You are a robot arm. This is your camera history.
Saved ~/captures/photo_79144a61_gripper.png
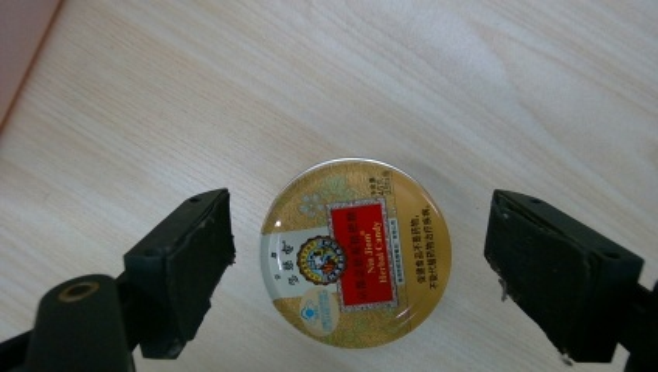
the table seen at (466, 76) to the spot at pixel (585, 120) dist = 5.2 cm
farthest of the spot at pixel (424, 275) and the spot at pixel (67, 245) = the spot at pixel (67, 245)
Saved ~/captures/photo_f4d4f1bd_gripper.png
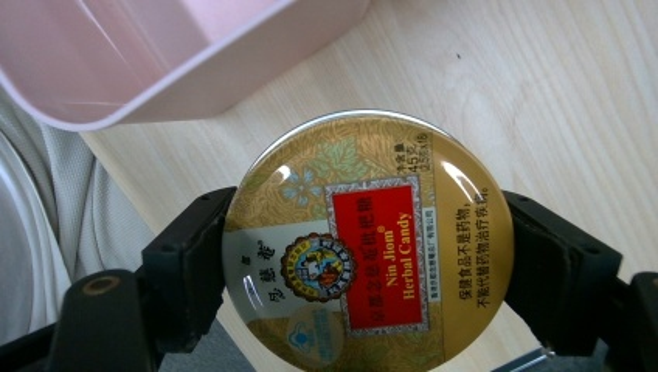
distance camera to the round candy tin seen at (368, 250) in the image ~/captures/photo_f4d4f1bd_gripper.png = 6.8 cm
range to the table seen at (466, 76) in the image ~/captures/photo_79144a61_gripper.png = 13.7 cm
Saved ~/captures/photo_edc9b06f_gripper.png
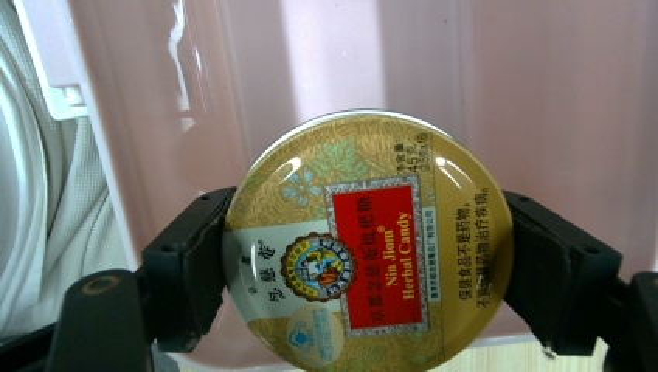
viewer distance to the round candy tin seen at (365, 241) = 6.7 cm
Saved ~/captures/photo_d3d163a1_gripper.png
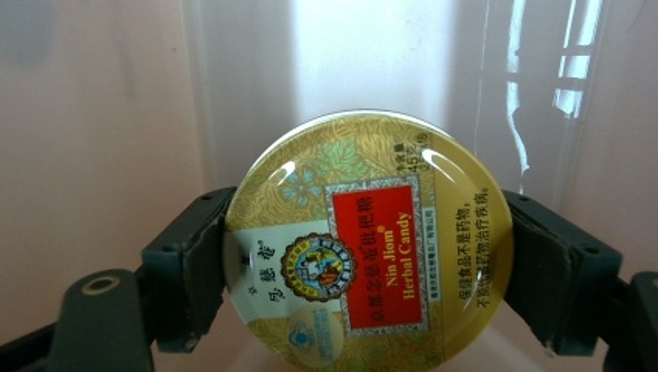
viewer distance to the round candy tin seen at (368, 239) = 6.8 cm
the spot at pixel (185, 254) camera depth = 6.2 cm
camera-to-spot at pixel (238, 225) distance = 6.9 cm
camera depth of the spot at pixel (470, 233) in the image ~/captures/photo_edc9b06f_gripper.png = 6.8 cm
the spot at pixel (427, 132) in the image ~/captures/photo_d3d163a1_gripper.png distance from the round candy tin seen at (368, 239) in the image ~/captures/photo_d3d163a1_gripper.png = 2.4 cm
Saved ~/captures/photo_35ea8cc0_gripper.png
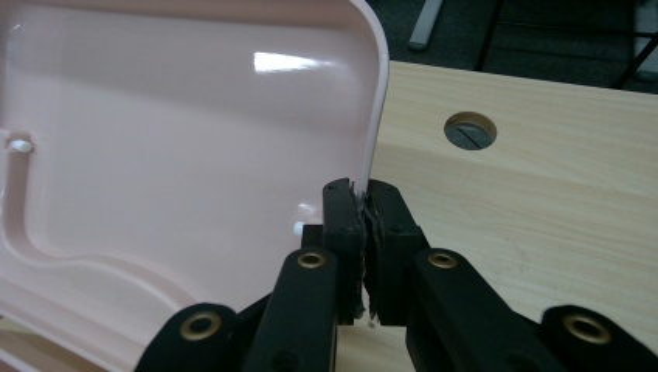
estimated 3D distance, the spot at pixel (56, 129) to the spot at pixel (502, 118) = 37.1 cm
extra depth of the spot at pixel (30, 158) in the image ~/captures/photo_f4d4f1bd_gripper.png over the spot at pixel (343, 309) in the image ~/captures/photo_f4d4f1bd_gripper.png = 23.7 cm
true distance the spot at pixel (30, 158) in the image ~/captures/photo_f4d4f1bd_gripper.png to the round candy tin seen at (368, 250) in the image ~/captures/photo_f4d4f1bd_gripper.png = 37.1 cm
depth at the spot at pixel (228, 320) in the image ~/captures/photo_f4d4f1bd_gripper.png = 26.9 cm
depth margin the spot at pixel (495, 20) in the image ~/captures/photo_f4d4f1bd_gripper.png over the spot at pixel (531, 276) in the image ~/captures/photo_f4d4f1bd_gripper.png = 16.0 cm
